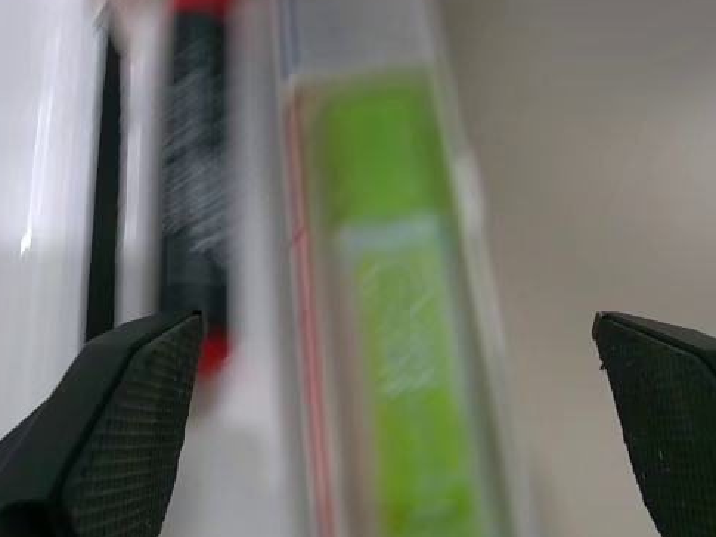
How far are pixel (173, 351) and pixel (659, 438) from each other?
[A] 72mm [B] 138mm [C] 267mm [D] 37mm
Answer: A
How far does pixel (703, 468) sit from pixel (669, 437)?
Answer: 8mm
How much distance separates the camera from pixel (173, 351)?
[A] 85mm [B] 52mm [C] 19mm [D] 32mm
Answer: A
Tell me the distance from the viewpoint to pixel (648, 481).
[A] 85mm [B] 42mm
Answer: A
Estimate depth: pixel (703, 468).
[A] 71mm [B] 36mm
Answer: A
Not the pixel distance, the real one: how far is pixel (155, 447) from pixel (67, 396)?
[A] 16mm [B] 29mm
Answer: A
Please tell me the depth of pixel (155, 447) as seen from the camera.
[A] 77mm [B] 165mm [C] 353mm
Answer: A
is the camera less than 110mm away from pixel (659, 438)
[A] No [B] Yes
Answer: B
